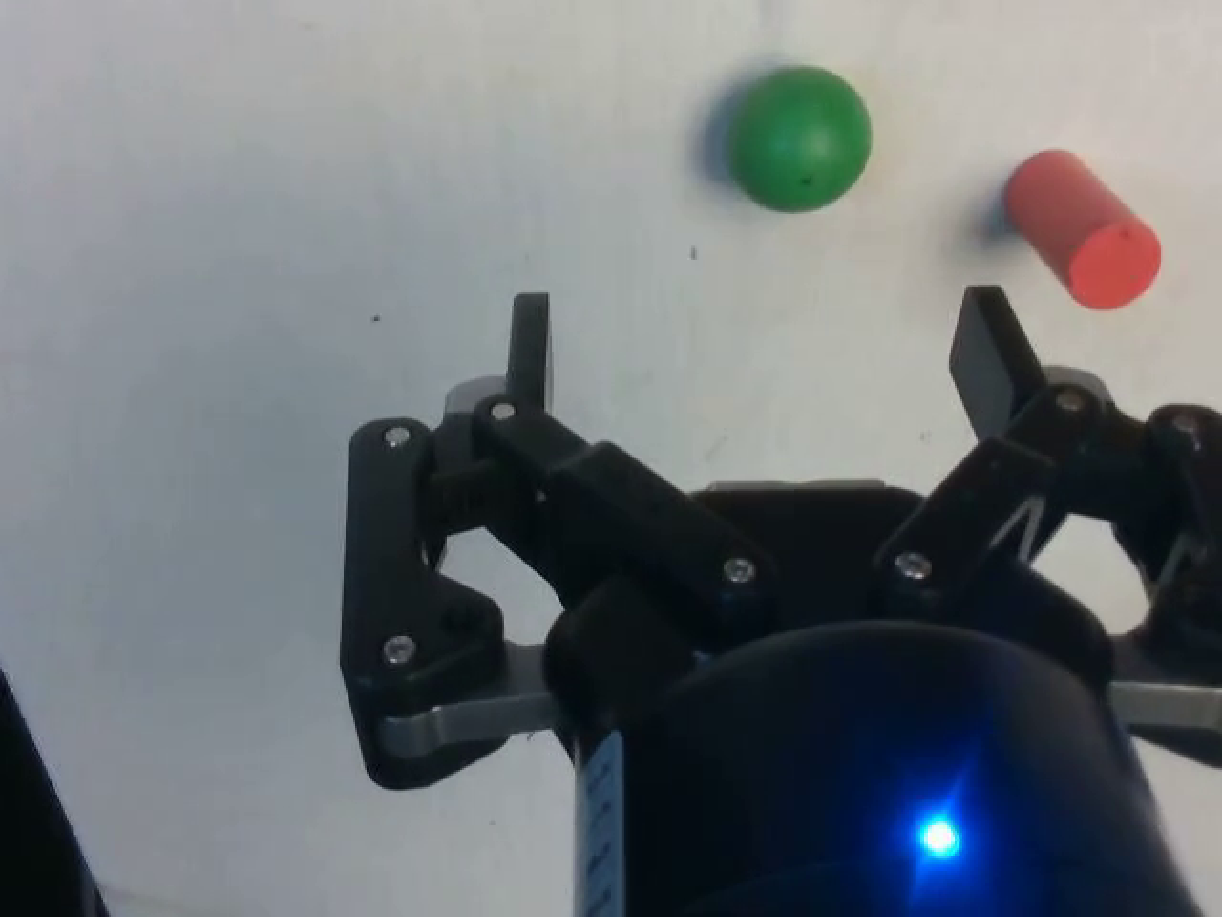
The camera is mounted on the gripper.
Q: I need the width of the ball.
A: approx. 4.3 centimetres
